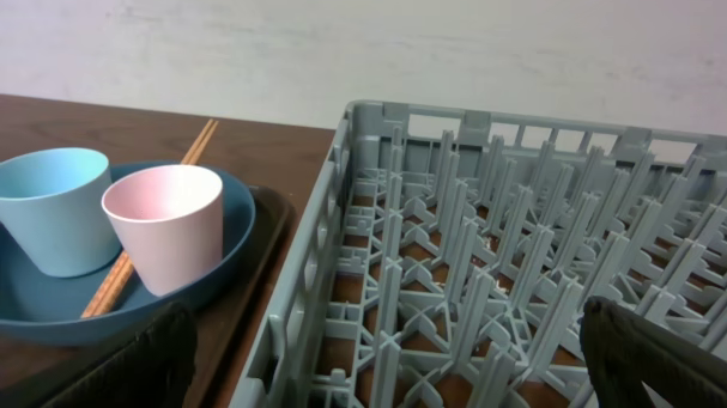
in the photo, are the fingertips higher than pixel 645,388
Yep.
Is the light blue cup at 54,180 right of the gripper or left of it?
The answer is left.
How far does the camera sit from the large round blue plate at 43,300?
I'd say 29 centimeters.
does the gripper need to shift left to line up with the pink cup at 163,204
yep
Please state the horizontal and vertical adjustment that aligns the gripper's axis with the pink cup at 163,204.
To line the gripper up with the pink cup at 163,204 in its own frame, it should move 17 centimeters to the left and 7 centimeters down.
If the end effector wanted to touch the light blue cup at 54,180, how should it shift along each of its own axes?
Measured from the fingertips in the end effector's frame, the light blue cup at 54,180 lies 26 centimeters to the left, 5 centimeters down and 21 centimeters forward.
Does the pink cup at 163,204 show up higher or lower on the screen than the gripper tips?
The pink cup at 163,204 is higher in the photo.
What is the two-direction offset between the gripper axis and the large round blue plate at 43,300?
You'd move 25 centimeters to the left and 12 centimeters down.
